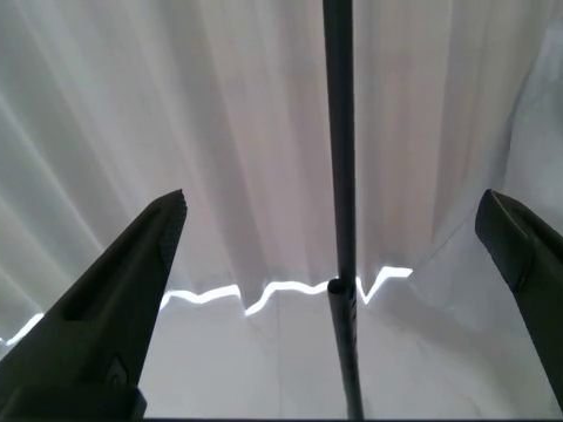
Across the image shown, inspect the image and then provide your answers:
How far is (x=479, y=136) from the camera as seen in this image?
1.02 metres

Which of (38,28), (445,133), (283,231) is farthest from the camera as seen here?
(283,231)

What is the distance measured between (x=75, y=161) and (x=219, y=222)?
1.317 feet

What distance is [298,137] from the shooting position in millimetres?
998

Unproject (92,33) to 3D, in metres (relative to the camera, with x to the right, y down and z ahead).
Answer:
(-0.398, -0.375, 0.821)

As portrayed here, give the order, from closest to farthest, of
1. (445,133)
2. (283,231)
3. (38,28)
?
(38,28) → (445,133) → (283,231)

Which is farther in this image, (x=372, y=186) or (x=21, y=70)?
(x=372, y=186)

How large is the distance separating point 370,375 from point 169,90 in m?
0.92

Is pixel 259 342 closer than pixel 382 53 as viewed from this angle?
No

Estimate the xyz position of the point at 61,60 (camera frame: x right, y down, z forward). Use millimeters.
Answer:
(-479, -330, 854)

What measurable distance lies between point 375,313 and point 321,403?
0.33 meters

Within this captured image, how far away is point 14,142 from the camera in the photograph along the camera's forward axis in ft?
3.09

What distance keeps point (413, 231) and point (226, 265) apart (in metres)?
0.61

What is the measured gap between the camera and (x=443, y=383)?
1.02 m

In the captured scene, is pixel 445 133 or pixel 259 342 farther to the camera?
pixel 259 342

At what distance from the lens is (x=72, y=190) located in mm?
1040

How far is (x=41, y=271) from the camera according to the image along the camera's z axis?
1.18m

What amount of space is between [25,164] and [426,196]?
1.08 m

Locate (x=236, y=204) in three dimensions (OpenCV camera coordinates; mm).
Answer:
(-129, -18, 1116)

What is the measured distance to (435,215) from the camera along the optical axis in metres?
1.16

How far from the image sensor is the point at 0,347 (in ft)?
4.33

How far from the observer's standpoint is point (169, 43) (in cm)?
83.4

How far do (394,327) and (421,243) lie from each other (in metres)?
0.29
